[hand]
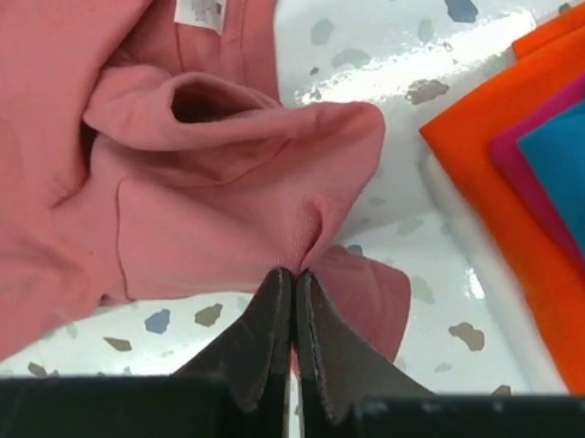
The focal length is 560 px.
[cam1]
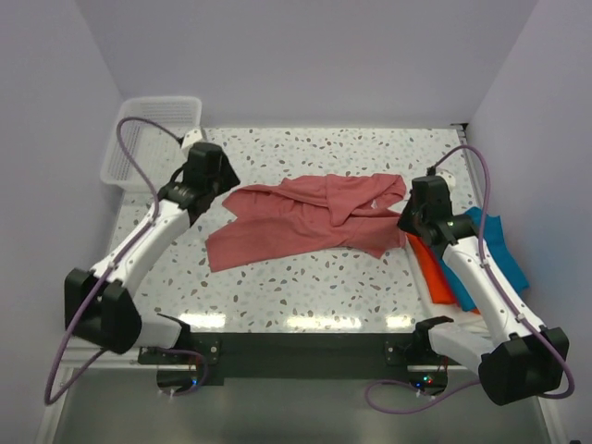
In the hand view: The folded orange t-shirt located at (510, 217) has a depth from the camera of 229mm.
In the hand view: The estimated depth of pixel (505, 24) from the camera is 264mm.
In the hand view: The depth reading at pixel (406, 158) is 283mm.
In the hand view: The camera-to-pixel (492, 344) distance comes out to 285mm.
